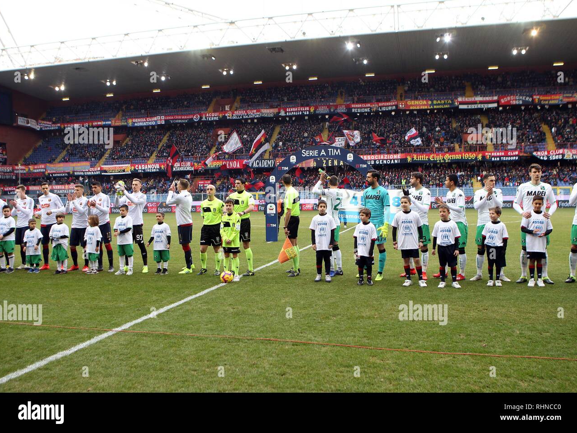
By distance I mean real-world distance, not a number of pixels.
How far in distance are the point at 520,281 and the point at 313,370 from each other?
20.5 feet

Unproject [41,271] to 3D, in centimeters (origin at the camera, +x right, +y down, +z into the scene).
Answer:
(-651, 146, 1117)

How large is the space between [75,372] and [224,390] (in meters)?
1.76

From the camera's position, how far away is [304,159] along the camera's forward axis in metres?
17.5

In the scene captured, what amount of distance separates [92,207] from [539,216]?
411 inches

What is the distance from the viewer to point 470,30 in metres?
34.7

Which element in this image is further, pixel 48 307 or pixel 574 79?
pixel 574 79

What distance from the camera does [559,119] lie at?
143 ft

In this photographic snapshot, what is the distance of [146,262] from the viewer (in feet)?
35.9

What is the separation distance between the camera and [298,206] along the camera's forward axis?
10390mm

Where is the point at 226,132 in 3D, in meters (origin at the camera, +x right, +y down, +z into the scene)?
(-7.72, -10.40, 52.65)

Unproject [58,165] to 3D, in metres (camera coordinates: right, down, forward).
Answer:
(-28.20, -6.29, 51.80)

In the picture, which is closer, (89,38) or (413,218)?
(413,218)

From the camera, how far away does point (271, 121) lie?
172ft

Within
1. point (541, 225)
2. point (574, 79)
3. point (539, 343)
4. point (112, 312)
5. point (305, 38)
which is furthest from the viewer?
point (574, 79)

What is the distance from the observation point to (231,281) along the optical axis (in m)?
9.27

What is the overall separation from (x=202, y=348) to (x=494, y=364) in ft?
11.1

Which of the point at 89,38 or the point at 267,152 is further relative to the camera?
the point at 267,152

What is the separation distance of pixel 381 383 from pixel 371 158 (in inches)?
1633

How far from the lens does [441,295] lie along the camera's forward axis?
783cm

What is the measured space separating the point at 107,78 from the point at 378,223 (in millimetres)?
47406

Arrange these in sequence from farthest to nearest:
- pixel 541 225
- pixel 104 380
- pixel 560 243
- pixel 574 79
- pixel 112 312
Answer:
pixel 574 79 → pixel 560 243 → pixel 541 225 → pixel 112 312 → pixel 104 380

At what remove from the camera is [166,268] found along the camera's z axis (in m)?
10.7
